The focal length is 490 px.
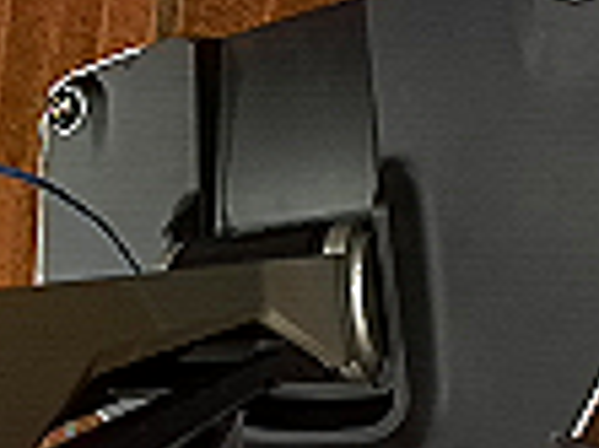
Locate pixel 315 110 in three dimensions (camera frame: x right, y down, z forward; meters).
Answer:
(0.017, -0.113, 0.490)

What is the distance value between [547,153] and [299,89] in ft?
0.823

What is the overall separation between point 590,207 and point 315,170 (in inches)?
9.31

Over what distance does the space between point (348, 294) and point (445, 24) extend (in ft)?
0.820

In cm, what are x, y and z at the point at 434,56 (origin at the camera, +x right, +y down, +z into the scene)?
(11.4, -14.2, 40.9)

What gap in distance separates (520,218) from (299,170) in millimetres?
210

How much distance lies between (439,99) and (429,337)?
0.194 metres

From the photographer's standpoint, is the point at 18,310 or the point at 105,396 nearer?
the point at 18,310

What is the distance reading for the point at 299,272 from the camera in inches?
11.62

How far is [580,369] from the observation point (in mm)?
332

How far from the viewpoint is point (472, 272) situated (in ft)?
1.203

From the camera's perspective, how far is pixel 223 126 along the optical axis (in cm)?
53.7

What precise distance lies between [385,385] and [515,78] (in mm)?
266

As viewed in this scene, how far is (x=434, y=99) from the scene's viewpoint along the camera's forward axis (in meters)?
0.403

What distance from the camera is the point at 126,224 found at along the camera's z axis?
20.75 inches

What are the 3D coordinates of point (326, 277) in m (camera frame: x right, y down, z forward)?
(0.018, 0.035, 0.312)

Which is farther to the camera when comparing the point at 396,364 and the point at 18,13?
the point at 18,13

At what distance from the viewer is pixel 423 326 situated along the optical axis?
37.1 cm

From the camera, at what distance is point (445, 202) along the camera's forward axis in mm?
384

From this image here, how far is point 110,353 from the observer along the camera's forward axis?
0.157 m

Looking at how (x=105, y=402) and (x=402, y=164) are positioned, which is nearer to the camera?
(x=105, y=402)

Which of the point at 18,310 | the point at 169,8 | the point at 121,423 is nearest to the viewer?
the point at 18,310

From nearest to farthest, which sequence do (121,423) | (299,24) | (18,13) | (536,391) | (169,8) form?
(121,423)
(536,391)
(299,24)
(169,8)
(18,13)
